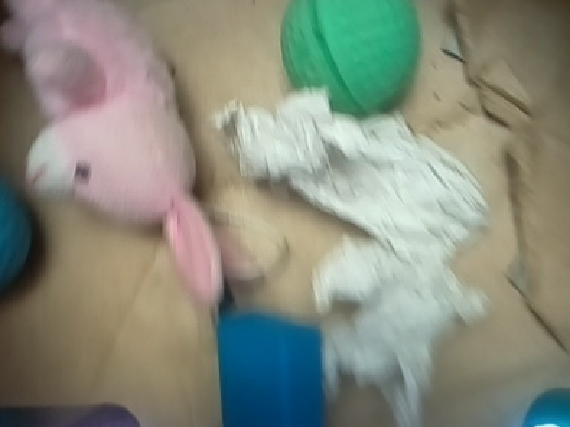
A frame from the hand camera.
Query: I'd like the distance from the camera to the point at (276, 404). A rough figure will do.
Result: About 12 cm
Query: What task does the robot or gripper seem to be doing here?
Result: It seems to be picking up or sorting assorted objects lying on a brown surface.
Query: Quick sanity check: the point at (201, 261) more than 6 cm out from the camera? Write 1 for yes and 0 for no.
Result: 1
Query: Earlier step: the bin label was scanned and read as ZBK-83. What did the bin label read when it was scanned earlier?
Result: The bin label read ZBK-83.
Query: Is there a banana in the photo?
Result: No, there is no banana.
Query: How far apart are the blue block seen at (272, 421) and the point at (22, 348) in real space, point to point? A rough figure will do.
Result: About 10 cm
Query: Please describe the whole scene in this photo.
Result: A blurry view shows a pink plush bunny, a green ball, crumpled white paper and a blue block-like object on a brown, cardboard-like surface. Parts of other blue and purple objects show at the edges, and the brown material on the right looks wrinkled or torn.
